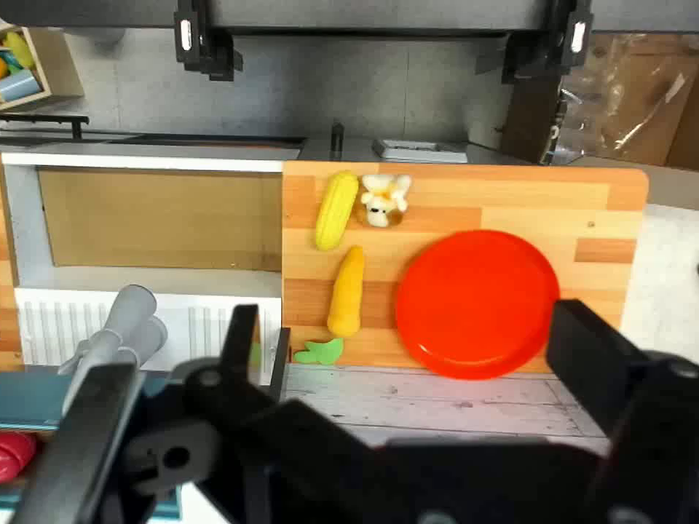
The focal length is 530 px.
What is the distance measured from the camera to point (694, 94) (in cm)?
110.1

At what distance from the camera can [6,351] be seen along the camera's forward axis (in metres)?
0.652

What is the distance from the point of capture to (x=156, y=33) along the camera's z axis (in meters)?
1.110

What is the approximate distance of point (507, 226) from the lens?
612mm

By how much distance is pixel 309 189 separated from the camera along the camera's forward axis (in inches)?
23.51

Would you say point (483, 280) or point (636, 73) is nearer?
point (483, 280)

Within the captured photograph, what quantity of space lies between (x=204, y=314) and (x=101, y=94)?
760 mm

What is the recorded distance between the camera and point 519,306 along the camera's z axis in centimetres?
63.1

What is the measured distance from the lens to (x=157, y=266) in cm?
70.7

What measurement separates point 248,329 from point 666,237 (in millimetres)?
1257

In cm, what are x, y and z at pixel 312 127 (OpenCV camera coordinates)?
(-8.1, -29.4, 116.5)

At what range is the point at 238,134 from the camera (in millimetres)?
1169

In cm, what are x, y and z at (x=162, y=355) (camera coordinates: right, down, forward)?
(-23.4, 11.7, 65.5)

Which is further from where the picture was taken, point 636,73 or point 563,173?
point 636,73

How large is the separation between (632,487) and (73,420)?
0.094m

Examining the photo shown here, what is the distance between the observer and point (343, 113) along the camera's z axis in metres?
1.158

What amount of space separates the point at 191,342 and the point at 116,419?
57.9 cm

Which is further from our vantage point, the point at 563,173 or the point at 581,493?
the point at 563,173

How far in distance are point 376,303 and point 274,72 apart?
698 mm

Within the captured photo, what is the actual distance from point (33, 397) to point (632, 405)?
633 millimetres

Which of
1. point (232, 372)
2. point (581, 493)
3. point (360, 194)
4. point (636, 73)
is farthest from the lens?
point (636, 73)

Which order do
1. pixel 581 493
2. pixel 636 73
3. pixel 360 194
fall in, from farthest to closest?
pixel 636 73 > pixel 360 194 > pixel 581 493

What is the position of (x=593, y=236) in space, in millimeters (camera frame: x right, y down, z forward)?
(271, -29, 616)
